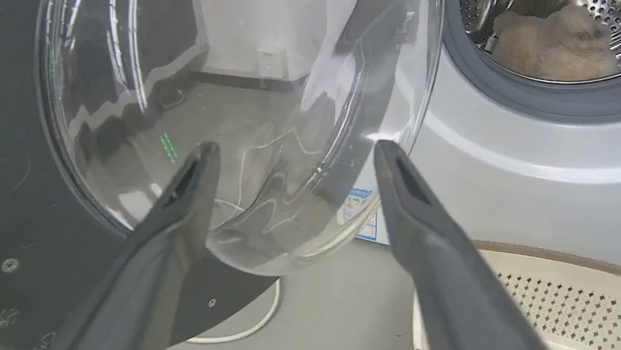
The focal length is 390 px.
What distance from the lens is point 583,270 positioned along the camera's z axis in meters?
0.54

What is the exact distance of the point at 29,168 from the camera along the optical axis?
0.19m

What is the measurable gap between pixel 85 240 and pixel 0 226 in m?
0.04

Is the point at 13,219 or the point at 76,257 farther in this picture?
the point at 76,257

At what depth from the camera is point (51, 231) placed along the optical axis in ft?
0.69

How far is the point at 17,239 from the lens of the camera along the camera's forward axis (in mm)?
198

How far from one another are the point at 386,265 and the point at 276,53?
0.57 m

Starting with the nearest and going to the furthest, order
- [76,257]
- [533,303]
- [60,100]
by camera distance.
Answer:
[60,100], [76,257], [533,303]

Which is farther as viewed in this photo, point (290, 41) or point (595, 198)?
point (595, 198)

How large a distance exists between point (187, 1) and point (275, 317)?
0.58 metres

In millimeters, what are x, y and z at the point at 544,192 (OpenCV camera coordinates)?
(326, 24, 549)

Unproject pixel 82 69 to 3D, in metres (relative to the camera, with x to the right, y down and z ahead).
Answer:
(-0.115, -0.052, 0.187)

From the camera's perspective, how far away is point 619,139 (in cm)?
48.4

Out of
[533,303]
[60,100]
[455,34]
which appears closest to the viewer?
[60,100]

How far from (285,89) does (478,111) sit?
375 mm

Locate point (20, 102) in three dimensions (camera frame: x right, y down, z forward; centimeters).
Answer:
(-13.7, -3.4, 17.5)

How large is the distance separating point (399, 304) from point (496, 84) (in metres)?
0.39

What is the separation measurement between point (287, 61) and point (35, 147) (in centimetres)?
14.4

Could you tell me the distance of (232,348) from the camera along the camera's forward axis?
0.64 meters

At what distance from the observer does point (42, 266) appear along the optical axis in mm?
213

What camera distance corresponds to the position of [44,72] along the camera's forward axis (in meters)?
0.18

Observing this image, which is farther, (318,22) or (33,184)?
(318,22)

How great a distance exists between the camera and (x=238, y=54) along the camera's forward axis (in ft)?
0.73
